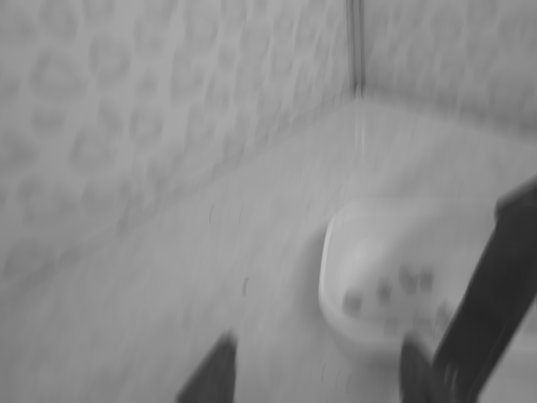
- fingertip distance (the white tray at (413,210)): 0.331 m.
